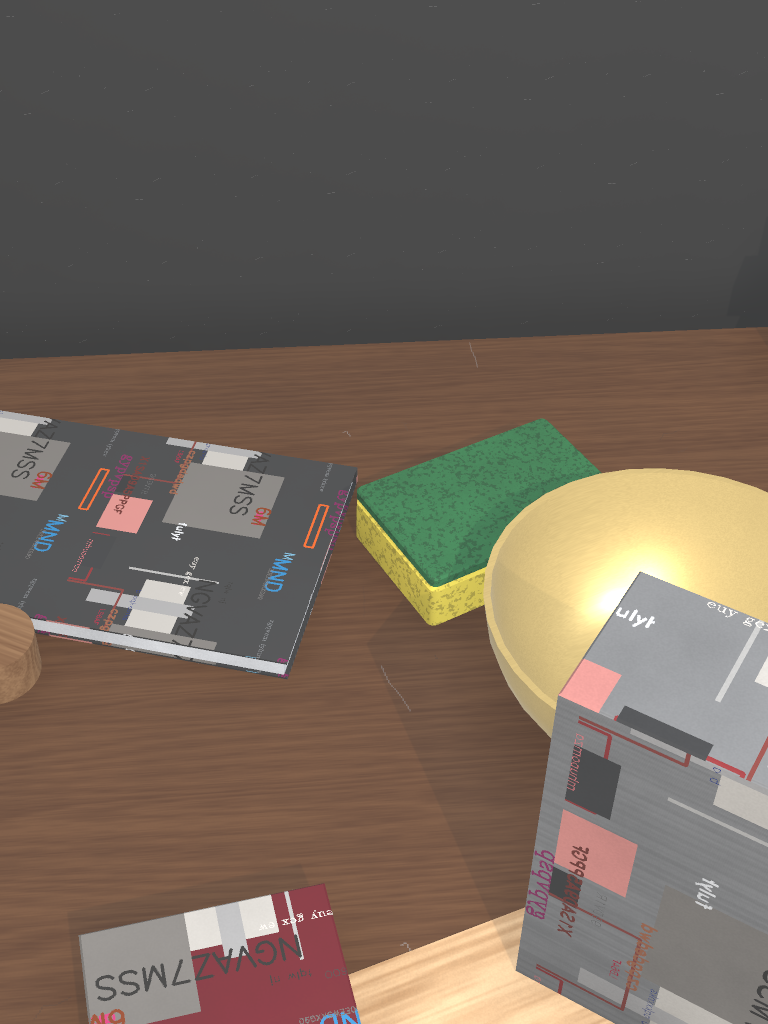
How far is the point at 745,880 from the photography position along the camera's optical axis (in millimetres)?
435

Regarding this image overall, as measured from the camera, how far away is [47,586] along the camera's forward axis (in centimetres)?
66.5

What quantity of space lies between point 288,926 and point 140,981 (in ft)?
0.180

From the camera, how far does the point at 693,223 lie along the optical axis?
32.21 inches

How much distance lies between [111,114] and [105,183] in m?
0.040

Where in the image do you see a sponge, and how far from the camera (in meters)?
(460, 513), 0.674 meters

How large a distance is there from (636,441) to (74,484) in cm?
29.1

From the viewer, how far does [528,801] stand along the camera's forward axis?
59.6cm

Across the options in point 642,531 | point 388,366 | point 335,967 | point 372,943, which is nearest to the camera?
point 335,967

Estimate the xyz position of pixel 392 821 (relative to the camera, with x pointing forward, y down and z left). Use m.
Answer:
(0.587, 0.125, -0.003)

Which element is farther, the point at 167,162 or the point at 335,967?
the point at 167,162

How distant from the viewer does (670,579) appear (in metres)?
0.665

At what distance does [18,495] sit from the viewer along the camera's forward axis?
0.710 meters

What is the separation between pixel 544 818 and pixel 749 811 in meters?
0.077

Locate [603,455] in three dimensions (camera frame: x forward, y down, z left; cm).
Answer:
(75.6, -2.9, -11.4)

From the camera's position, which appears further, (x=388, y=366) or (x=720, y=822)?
(x=388, y=366)

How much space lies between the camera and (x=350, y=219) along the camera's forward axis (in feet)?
2.610

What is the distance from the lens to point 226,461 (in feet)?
2.398
